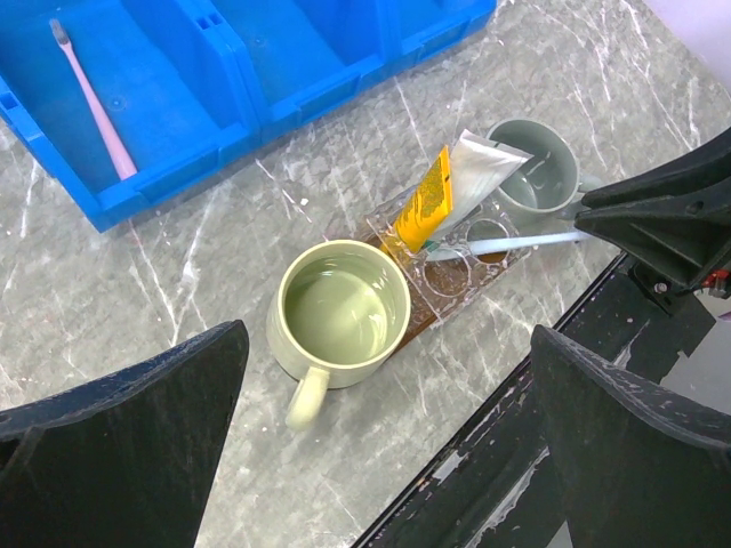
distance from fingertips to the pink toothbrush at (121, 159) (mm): 385
